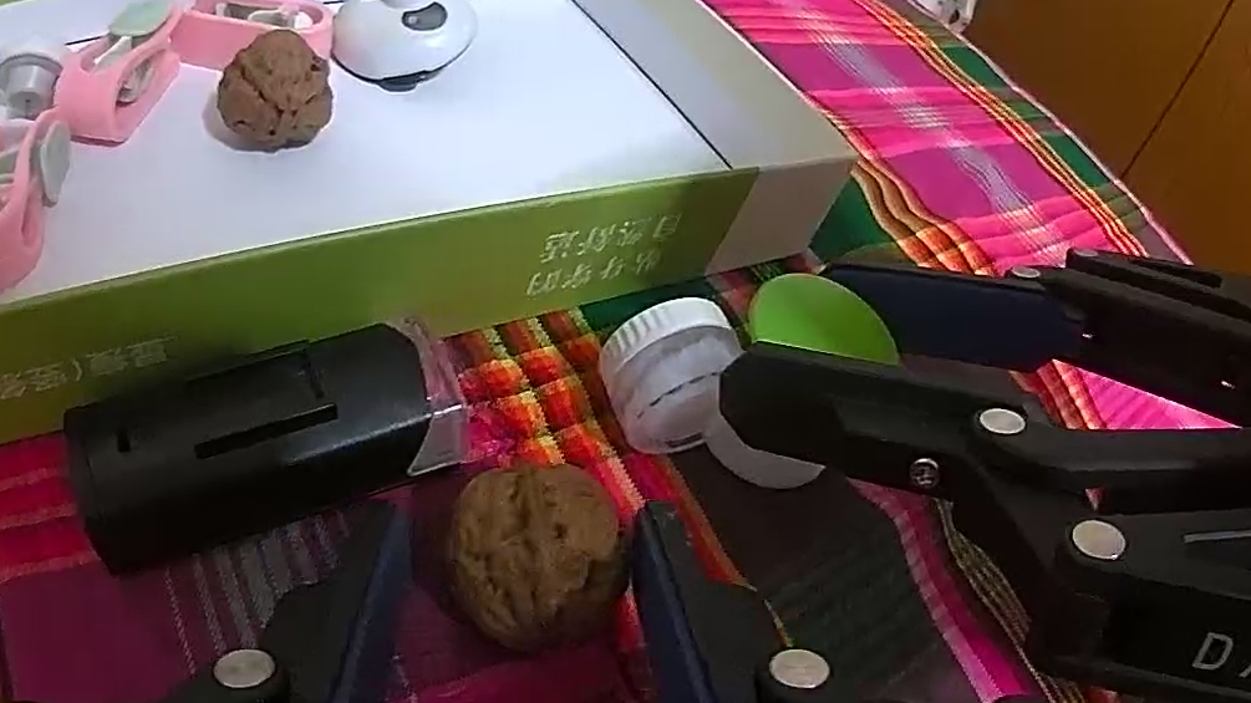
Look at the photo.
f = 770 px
Prompt: left or right: which way does the walnut go to reach the tray @ (295,294)?
Response: left

Prompt: Does the walnut span less than 4.1 cm in width? Write 1 for yes and 0 for no.
Response: 1

Prompt: Using the walnut as the origin, is the tray @ (295,294) up or down along the image's vertical axis?
Response: up

